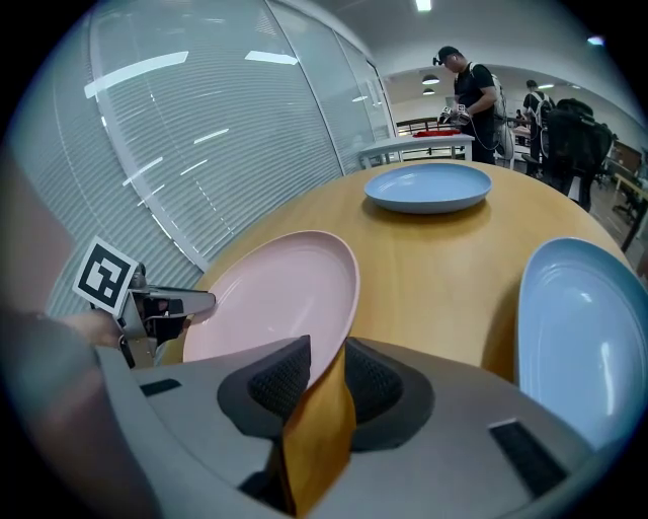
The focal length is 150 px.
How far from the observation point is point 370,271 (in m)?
0.192

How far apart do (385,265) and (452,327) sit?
0.347 feet

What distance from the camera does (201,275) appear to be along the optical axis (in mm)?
467

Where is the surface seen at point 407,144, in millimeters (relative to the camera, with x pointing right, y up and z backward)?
(720, 1018, -1050)

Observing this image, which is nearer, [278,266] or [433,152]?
[278,266]

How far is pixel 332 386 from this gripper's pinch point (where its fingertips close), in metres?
0.053

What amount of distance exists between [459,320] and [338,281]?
4.79 inches

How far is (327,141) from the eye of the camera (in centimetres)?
94.0

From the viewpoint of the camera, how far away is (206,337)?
16.7 cm

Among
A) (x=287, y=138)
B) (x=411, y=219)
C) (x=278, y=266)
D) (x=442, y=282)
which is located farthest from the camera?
(x=287, y=138)

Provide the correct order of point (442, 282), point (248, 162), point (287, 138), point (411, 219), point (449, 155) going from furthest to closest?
point (449, 155), point (287, 138), point (248, 162), point (411, 219), point (442, 282)

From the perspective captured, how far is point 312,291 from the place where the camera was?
159mm

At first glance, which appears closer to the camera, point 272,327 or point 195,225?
point 272,327

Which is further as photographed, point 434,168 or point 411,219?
point 434,168

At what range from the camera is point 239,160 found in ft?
1.725

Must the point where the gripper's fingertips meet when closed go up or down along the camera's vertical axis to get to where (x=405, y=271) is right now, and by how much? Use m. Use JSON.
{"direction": "up", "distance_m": 0.041}

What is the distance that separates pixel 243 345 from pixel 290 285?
3.38 inches

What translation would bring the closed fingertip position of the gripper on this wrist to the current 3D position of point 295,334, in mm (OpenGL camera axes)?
(-22, -18, -32)

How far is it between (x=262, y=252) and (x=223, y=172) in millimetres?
523

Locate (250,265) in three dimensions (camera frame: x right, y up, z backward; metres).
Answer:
(-0.115, -0.007, -0.223)

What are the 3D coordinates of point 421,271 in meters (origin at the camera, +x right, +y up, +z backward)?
(0.113, -0.012, -0.161)

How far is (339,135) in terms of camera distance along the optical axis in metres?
1.037

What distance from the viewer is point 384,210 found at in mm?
289

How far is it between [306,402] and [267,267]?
172mm

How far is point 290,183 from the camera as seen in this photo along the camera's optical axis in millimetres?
758

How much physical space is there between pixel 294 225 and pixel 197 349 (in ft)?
1.138

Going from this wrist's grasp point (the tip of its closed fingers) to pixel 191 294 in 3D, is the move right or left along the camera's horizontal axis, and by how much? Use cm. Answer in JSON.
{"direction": "left", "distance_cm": 18.7}
